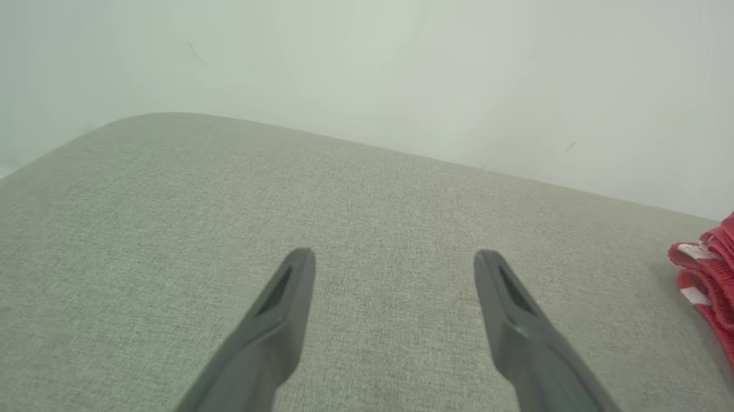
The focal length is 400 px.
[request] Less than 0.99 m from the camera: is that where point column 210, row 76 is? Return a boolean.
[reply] true
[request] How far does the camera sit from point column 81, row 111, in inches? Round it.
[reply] 27 in
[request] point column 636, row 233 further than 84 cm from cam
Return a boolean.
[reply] false
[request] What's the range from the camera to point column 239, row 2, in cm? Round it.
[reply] 59 cm
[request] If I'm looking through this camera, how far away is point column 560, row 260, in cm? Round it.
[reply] 30 cm
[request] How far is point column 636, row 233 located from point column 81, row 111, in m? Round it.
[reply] 0.82 m
